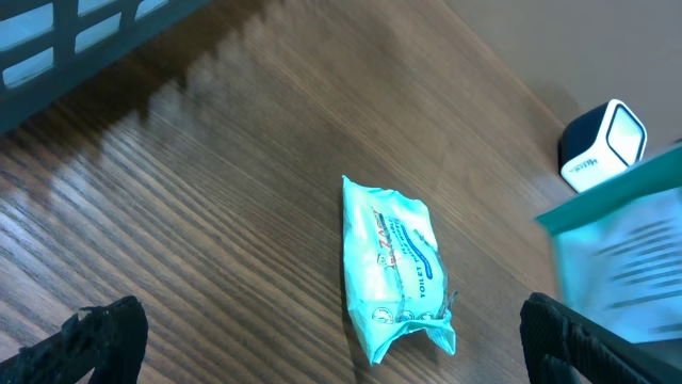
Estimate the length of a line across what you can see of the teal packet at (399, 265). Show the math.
True size ≈ 6.3 cm
Edge pixels: (345, 271), (440, 261)
Size in the image = √((440 − 345)² + (271 − 261)²) = 96 px
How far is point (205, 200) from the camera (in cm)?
20.3
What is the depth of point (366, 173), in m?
0.285
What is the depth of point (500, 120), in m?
0.465
